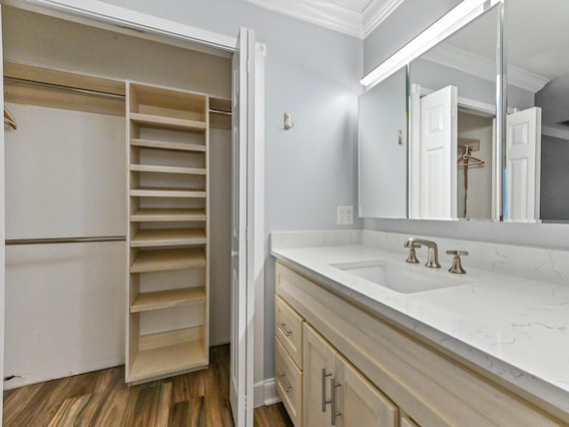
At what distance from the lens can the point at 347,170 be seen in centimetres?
173

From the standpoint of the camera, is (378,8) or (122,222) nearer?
(378,8)

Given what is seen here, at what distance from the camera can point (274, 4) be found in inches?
60.3

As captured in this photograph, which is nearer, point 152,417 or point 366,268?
point 366,268

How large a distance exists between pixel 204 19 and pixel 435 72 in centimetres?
123

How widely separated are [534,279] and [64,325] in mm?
2556

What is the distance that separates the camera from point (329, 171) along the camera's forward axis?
1.68 metres

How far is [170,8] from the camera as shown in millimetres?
1352

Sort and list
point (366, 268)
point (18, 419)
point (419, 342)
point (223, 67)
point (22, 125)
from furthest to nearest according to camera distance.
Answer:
point (223, 67)
point (22, 125)
point (18, 419)
point (366, 268)
point (419, 342)

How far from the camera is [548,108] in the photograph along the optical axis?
836mm

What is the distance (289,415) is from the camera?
1340mm

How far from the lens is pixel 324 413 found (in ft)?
3.00

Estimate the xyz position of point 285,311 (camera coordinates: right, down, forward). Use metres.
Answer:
(0.01, 0.50, 1.32)

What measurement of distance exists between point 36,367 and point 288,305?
1.74 meters

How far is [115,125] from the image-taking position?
1.88 m

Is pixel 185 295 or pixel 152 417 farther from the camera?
pixel 185 295

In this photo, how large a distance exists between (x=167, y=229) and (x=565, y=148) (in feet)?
7.32

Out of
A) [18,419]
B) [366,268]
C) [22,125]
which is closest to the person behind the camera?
[366,268]

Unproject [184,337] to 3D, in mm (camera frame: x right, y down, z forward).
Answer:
(-775, 969, 2045)

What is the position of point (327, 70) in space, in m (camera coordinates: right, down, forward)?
(0.28, -0.93, 1.67)

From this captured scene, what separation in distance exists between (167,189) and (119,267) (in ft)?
2.13

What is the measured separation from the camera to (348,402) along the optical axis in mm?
784

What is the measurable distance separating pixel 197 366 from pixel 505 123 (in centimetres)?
215
